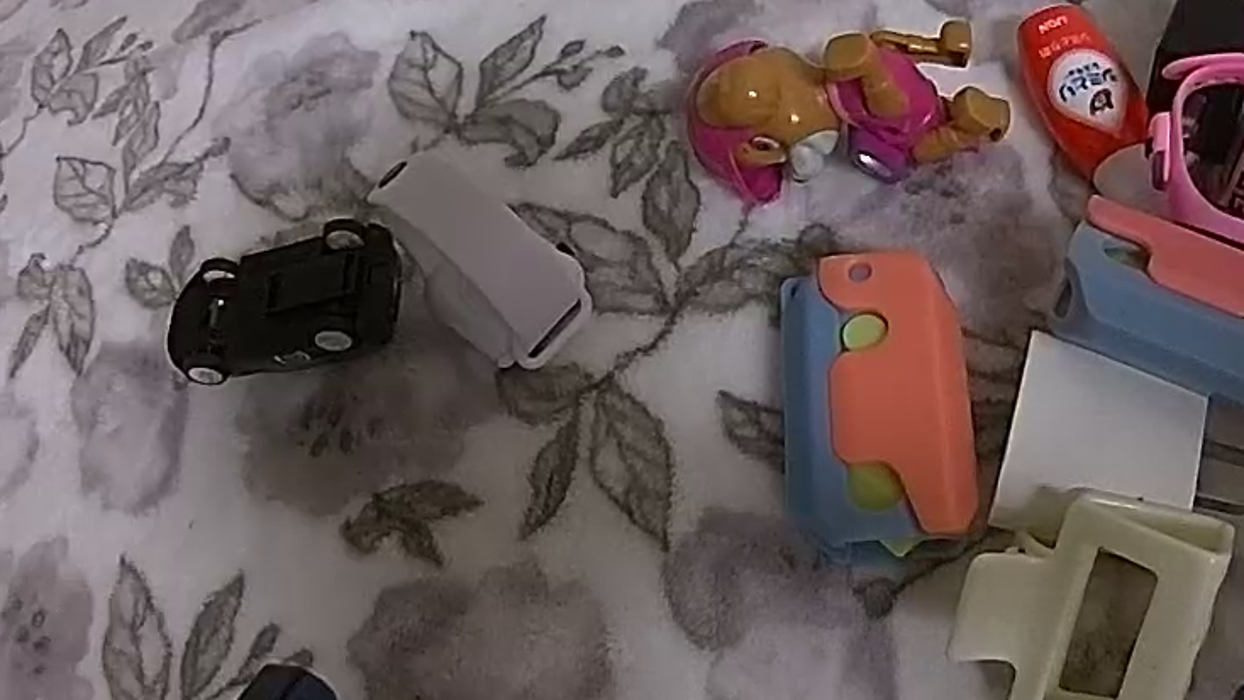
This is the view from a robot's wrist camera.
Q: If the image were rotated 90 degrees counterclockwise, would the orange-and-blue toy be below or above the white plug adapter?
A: below
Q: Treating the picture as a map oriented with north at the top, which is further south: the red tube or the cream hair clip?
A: the cream hair clip
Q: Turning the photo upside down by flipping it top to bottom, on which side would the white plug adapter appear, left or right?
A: right
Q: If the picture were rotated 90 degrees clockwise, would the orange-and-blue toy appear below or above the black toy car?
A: below
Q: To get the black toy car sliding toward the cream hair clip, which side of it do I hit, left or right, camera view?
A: left
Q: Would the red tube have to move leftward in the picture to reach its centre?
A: yes
